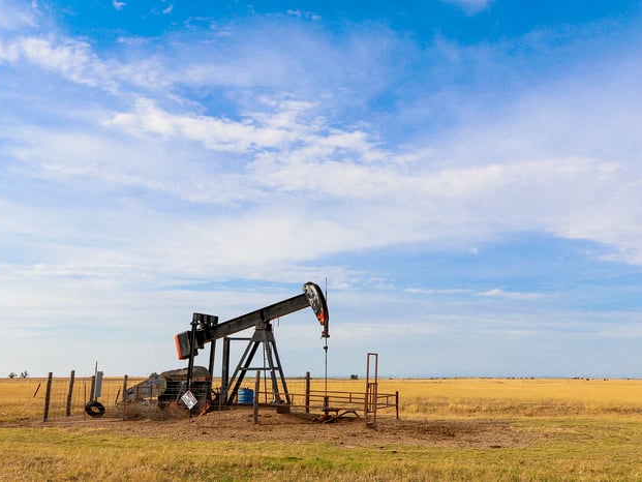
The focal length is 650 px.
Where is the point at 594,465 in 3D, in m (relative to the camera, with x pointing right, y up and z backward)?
(5.29, -4.35, -12.58)

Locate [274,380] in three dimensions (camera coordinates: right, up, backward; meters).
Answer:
(-1.56, -4.68, -21.81)

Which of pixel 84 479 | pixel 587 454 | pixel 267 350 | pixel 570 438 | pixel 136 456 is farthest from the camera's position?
pixel 267 350

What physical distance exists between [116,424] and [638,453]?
14.9 meters

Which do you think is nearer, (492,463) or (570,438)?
(492,463)

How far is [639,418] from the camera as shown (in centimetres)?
2675

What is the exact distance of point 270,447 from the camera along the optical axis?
49.0 ft

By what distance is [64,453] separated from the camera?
1306 cm

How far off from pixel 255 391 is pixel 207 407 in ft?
12.1

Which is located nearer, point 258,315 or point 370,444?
point 370,444

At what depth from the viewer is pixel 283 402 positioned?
21432 millimetres

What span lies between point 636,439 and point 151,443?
42.9ft

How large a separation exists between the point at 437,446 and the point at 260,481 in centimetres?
650

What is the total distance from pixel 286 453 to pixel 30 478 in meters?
5.23

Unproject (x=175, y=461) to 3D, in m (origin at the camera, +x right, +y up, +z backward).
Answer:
(-2.68, -4.07, -11.97)

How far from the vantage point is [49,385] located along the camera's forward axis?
2197 cm

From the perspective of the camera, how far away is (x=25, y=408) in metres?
30.3

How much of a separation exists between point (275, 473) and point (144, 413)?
12703mm

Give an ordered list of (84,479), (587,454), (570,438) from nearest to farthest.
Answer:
(84,479)
(587,454)
(570,438)

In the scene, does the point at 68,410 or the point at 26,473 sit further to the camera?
the point at 68,410

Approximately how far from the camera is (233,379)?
22.3 metres

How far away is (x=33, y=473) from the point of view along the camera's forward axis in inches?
425

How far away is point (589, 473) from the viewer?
1186 cm
